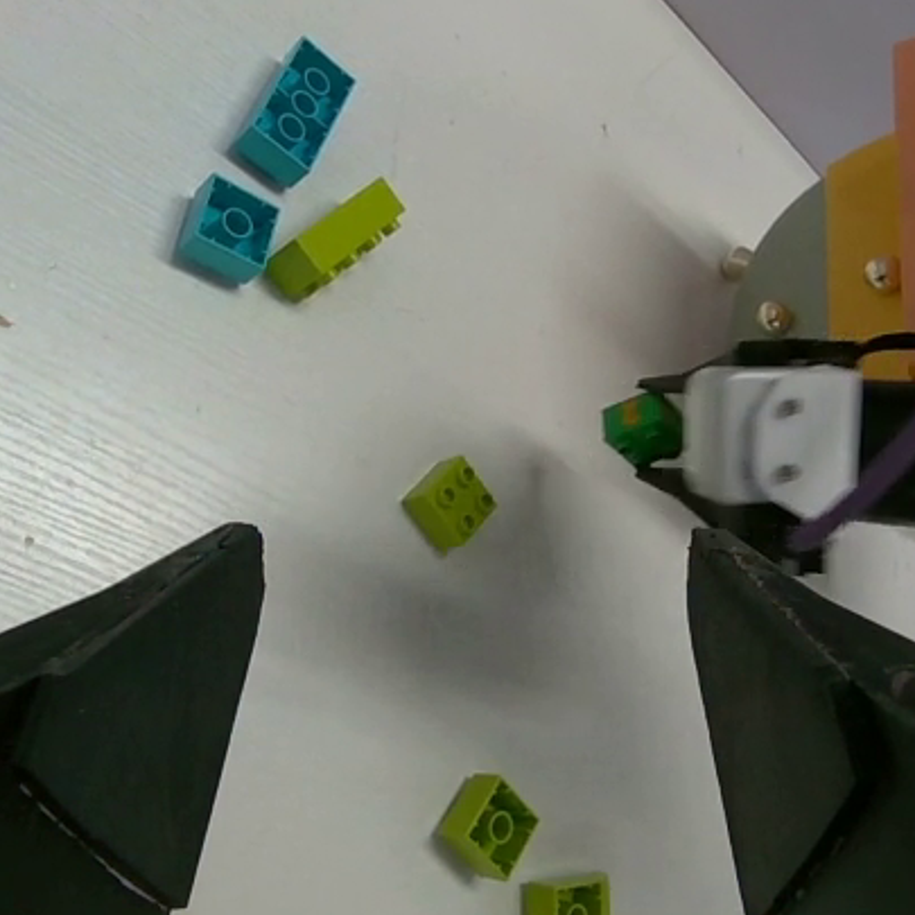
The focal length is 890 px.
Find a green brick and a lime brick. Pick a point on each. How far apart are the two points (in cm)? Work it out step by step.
Green brick: pixel (367, 218), depth: about 40.2 cm
Lime brick: pixel (446, 504), depth: about 40.8 cm
Gap across the image: about 13.5 cm
Depth gap = 40.8 - 40.2 = 0.6 cm
Total distance = sqrt(gap across the image^2 + depth gap^2) = sqrt(13.5^2 + 0.6^2) = 13.5 cm
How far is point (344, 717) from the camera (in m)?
0.373
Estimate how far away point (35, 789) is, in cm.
7.9
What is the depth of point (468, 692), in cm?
41.9
